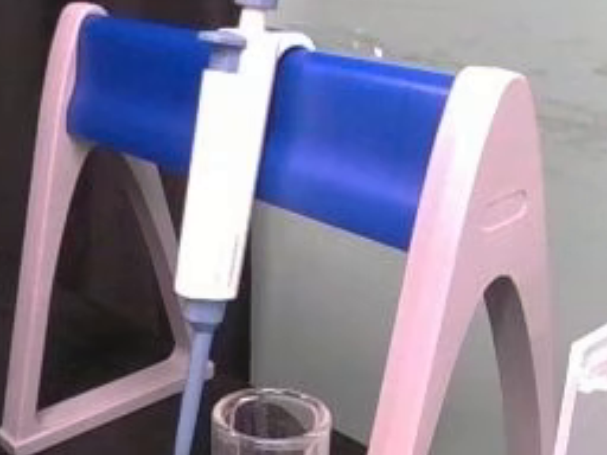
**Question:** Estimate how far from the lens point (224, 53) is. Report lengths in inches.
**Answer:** I'd say 15.7 in.

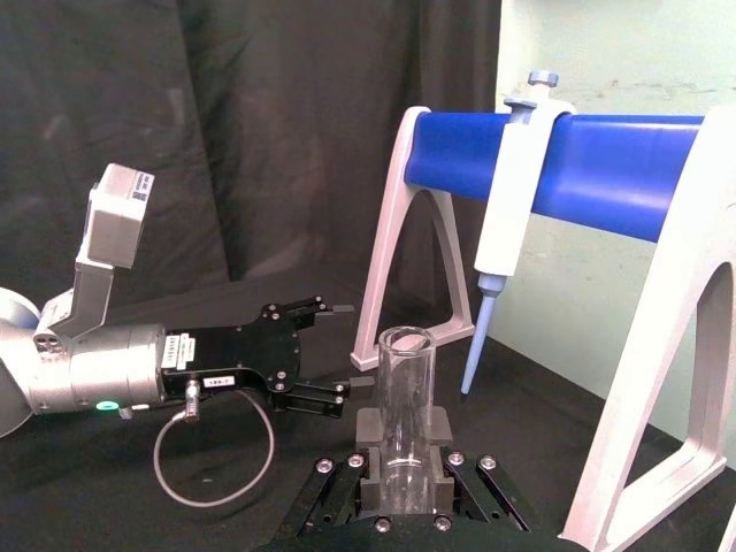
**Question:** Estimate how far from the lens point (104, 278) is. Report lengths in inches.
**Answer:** I'd say 9.9 in.

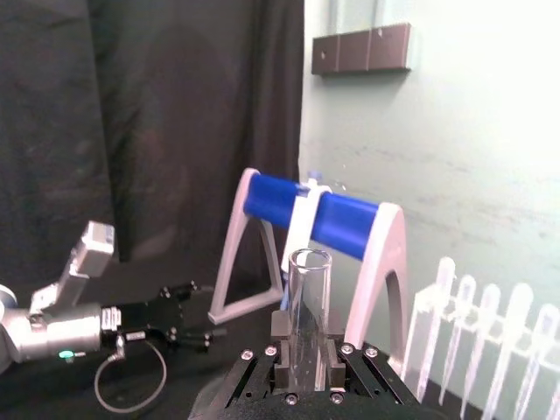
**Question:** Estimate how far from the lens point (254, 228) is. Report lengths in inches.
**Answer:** I'd say 40.2 in.

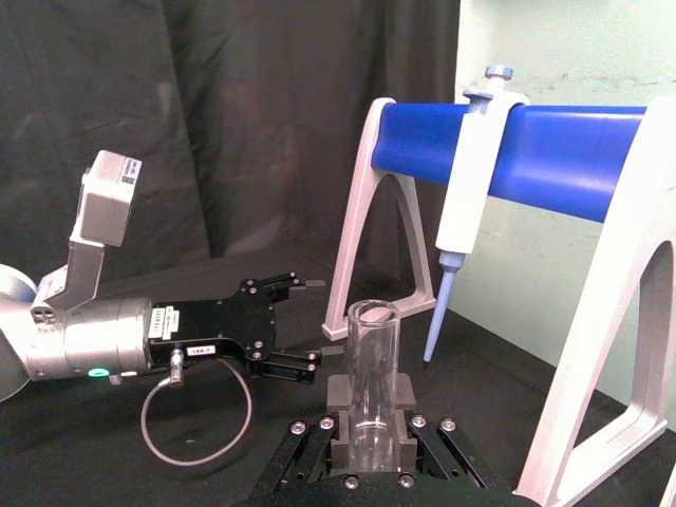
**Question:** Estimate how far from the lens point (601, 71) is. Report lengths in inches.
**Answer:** I'd say 23.7 in.

